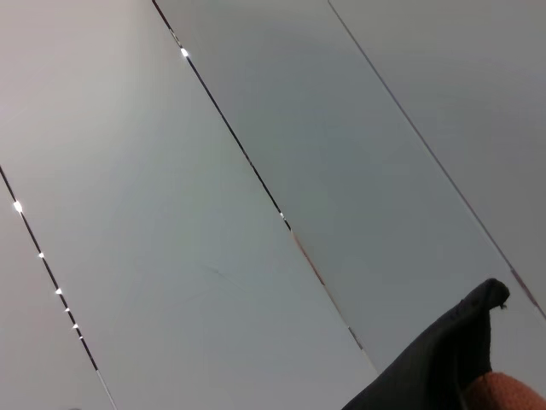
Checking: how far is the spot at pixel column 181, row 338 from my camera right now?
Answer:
about 0.842 meters
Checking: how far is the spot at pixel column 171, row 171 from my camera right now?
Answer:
about 0.935 meters
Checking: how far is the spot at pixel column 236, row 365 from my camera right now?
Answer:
about 0.857 meters
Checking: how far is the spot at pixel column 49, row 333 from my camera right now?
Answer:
about 0.781 meters
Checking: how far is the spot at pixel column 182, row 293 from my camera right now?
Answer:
about 0.868 meters
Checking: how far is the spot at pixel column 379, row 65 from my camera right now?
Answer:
about 0.673 meters
